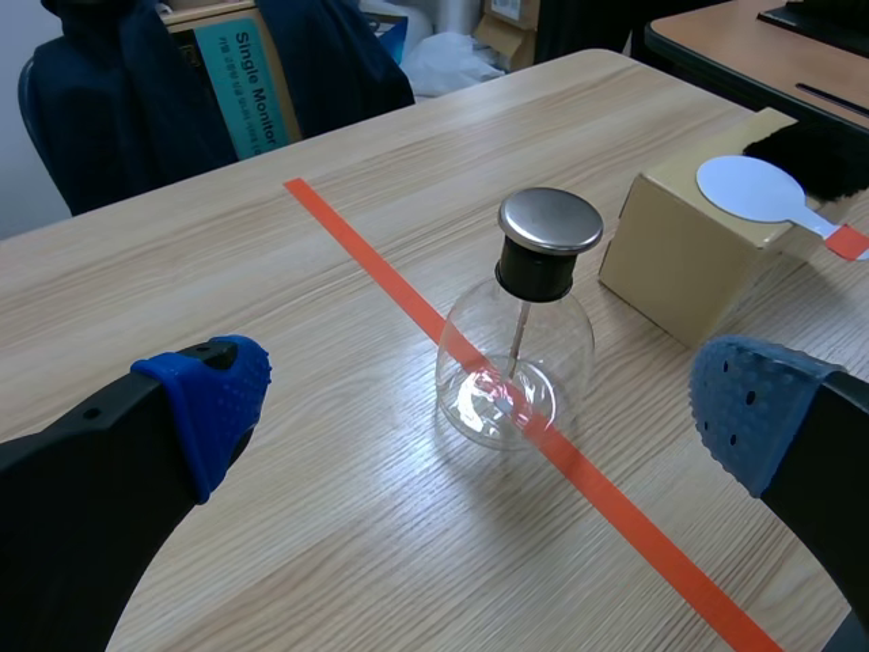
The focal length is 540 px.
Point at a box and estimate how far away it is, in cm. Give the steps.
Location: (683, 261)
Edges: (665, 161), (765, 288)
Apparent size = √((765 − 665)² + (288 − 161)²) = 162 px
Real size ≈ 12.0 cm
Depth = focal length × real size / apparent size = 540 × 12.0 / 162 = 40.0 cm
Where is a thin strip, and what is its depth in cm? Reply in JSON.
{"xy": [649, 542], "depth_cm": 30.5}
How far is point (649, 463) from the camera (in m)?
0.34
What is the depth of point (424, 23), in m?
2.36
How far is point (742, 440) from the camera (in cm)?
9.4
